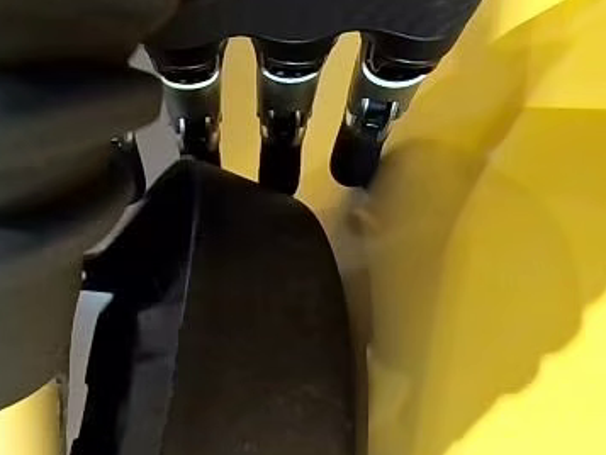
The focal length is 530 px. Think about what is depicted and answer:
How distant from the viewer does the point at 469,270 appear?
0.134 meters

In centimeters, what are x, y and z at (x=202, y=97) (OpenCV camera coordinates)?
(-2.3, -3.0, 12.5)

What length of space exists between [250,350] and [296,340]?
0.040 ft

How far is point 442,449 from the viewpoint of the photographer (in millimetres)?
114

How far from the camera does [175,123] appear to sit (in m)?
0.135

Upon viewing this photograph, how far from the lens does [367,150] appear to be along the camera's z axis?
145 millimetres

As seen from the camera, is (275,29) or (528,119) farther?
(528,119)

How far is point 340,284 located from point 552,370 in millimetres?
47

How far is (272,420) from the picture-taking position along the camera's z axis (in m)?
0.102

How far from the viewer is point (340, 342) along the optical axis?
12.1 centimetres

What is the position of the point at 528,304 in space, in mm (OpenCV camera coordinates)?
(49, 18, 126)

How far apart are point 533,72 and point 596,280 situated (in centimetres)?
6.4

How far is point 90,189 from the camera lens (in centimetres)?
5.8

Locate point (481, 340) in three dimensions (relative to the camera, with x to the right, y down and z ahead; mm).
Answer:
(39, 25, 124)

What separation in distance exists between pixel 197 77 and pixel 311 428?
7.9 cm

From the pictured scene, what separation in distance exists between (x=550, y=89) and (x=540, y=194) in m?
0.034

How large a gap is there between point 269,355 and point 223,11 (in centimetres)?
6.4

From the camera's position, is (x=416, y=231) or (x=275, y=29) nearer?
(x=275, y=29)

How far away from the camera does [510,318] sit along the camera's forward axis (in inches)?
4.93

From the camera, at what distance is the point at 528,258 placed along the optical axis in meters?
0.131
